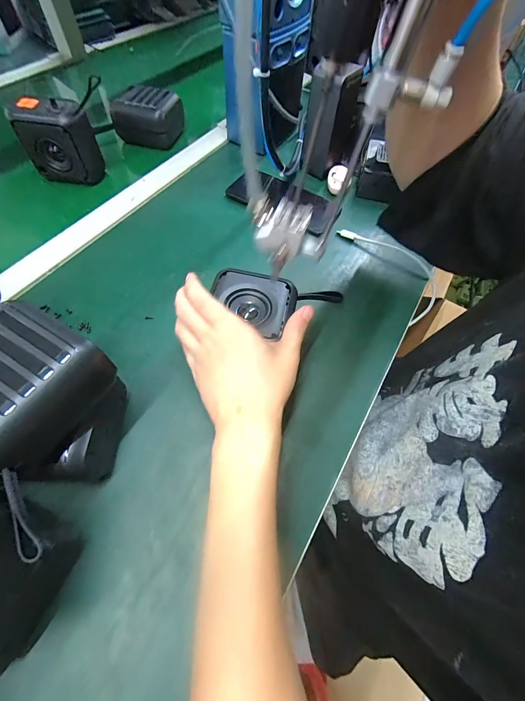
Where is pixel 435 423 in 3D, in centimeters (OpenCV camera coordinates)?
(14.2, 6.0, 24.8)

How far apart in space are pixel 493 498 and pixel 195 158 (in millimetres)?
557

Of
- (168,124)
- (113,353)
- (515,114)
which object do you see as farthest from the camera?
(168,124)

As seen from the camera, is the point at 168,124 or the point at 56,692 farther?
the point at 168,124

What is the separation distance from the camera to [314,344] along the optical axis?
0.33 metres

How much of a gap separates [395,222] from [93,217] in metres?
0.39

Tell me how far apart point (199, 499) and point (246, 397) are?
0.10 meters

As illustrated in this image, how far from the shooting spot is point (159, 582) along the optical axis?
0.755 feet

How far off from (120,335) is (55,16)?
0.73m

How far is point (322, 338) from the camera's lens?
339 mm

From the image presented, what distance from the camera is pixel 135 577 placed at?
0.748ft

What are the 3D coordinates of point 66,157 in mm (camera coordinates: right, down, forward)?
(-270, -267, 416)

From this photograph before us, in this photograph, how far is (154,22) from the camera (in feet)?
2.56

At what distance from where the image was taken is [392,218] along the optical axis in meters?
0.33

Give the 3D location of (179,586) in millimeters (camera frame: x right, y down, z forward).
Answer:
(-64, 182, 232)

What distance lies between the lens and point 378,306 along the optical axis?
1.221ft

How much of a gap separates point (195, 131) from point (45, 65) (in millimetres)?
324

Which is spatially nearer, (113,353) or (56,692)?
(56,692)

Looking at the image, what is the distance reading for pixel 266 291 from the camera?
29.8 centimetres

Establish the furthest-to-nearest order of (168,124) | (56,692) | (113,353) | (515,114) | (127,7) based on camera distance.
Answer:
(127,7)
(168,124)
(113,353)
(515,114)
(56,692)

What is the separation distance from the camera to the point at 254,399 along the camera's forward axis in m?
0.23

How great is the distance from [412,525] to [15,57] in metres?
1.11

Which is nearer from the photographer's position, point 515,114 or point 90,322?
point 515,114
